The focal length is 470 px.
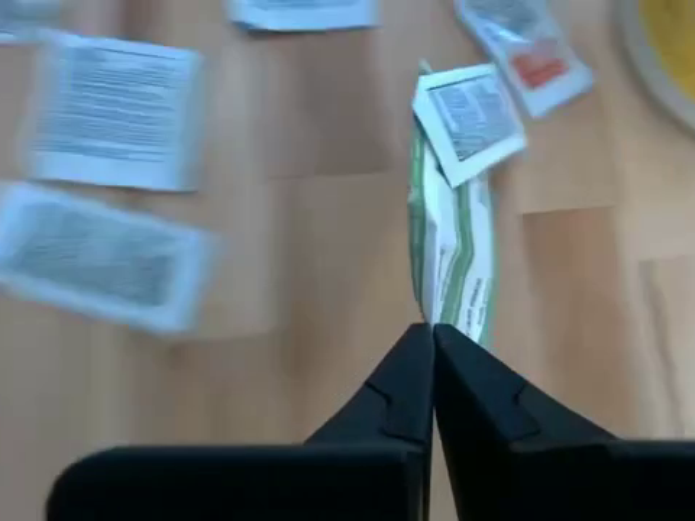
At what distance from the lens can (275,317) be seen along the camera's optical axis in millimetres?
153

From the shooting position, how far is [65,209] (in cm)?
15.4

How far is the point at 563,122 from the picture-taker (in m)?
0.174

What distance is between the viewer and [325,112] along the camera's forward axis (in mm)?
167

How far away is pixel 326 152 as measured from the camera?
0.164 meters

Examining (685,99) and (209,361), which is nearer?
(209,361)

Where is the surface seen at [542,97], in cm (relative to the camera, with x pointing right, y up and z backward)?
(7.5, 6.3, -17.4)

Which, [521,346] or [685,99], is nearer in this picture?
[521,346]

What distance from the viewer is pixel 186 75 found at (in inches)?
6.48

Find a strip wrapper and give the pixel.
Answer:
(455, 261)

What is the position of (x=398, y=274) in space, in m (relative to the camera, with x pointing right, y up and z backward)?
(0.018, -0.005, -0.158)

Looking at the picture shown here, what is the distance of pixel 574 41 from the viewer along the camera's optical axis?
18.1 cm

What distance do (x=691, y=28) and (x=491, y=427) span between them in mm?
190

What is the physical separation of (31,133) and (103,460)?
156 mm

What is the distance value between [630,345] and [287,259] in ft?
0.413

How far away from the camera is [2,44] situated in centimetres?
16.2

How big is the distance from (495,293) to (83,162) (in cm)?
14.2
